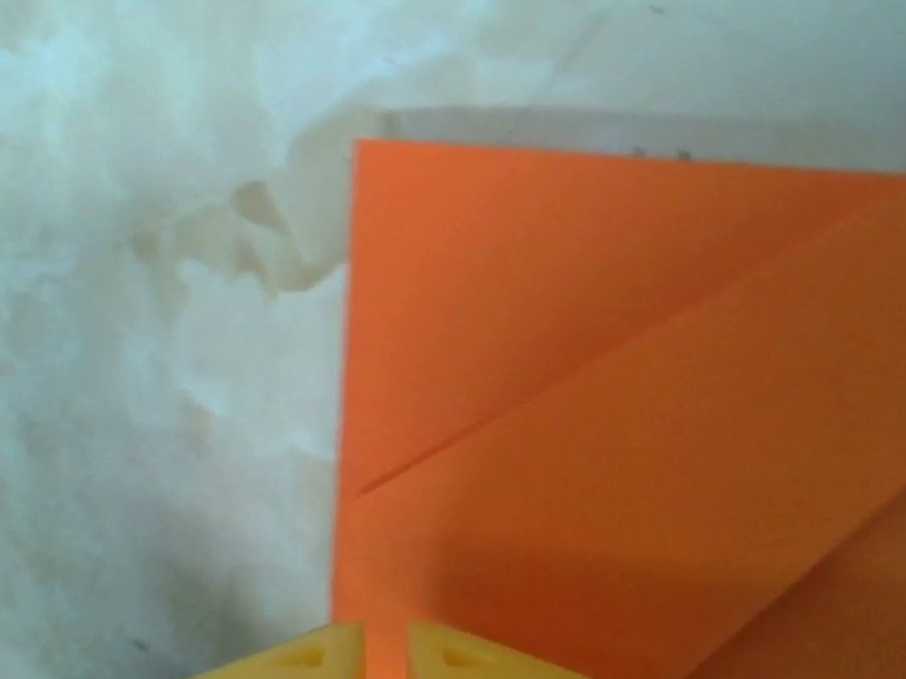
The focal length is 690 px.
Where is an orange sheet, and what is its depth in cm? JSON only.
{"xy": [606, 518], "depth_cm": 8.5}
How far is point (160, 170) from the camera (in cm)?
13.9
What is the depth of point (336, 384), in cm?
11.7
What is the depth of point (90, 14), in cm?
14.6
